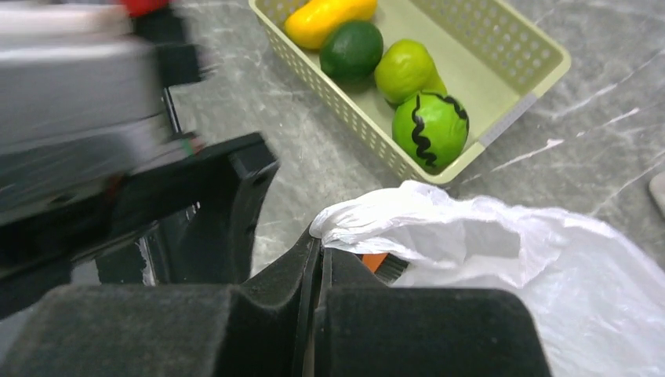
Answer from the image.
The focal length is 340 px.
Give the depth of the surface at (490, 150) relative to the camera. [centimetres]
~41.0cm
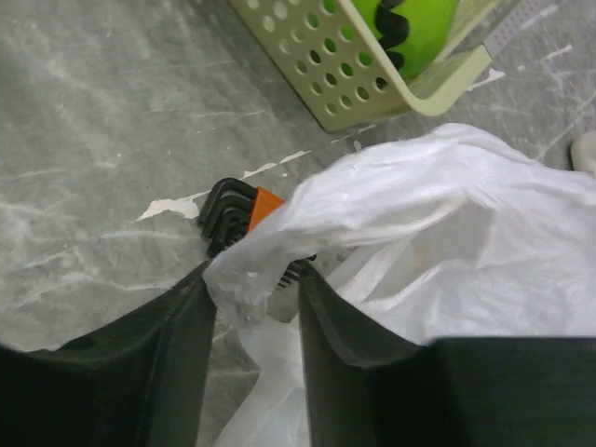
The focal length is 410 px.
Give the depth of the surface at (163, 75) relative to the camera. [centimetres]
~21.8cm
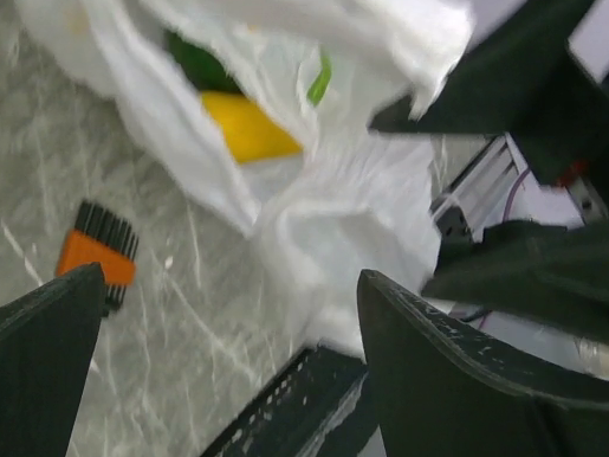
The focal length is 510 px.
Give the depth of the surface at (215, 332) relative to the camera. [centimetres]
~39.5cm
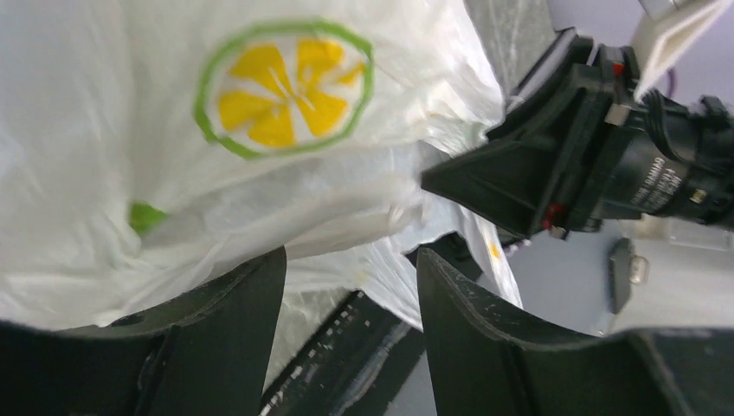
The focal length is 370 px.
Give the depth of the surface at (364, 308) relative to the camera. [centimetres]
~33.8cm
